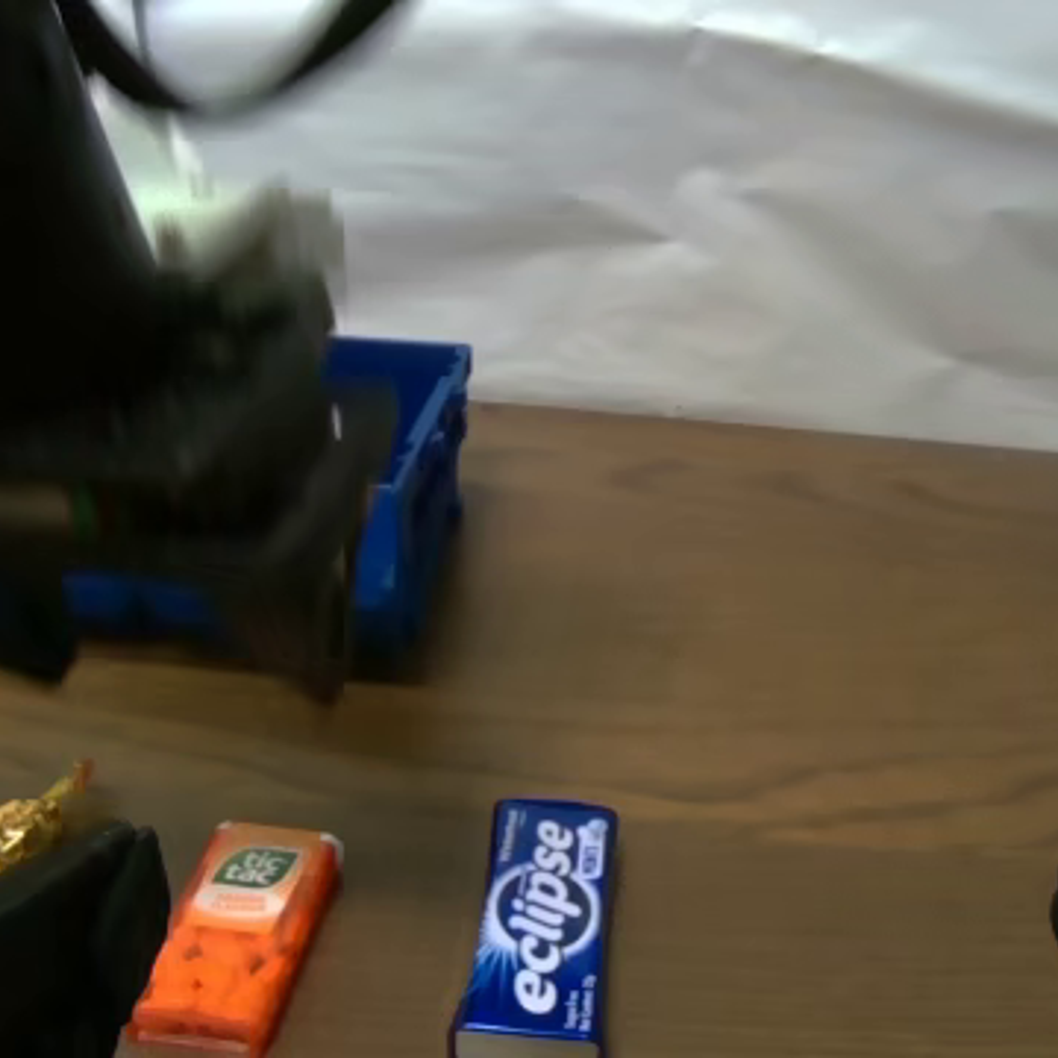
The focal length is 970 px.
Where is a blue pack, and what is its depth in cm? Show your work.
Position in the image: (530, 997)
Edges: (479, 926), (605, 936)
Size in the image = √((605 − 479)² + (936 − 926)²) = 126 px
True size ≈ 3.4 cm
Depth = focal length × true size ÷ size in the image = 970 × 3.4 ÷ 126 = 26.2 cm
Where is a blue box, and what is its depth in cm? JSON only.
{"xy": [119, 603], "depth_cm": 36.1}
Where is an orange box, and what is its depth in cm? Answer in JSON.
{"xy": [263, 883], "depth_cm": 27.0}
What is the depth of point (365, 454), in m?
0.203
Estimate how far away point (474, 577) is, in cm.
44.5
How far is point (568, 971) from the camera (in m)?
0.250
